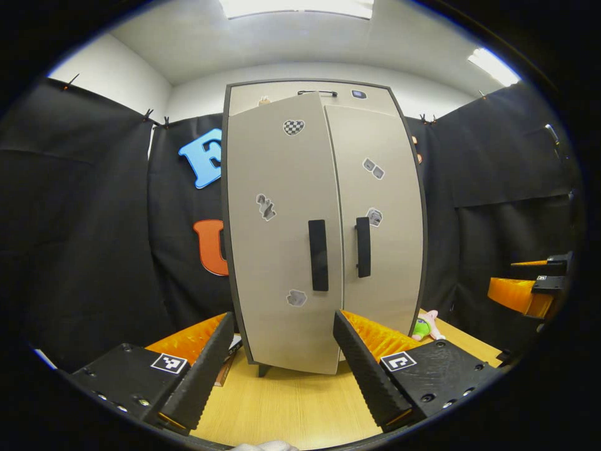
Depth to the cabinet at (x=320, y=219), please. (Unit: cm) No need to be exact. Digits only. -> 36
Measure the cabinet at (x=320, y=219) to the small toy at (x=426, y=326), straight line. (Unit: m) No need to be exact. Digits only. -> 0.61
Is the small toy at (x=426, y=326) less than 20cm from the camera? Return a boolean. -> false
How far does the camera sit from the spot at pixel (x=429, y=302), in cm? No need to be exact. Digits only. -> 99
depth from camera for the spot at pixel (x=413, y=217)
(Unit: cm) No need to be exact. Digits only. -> 43
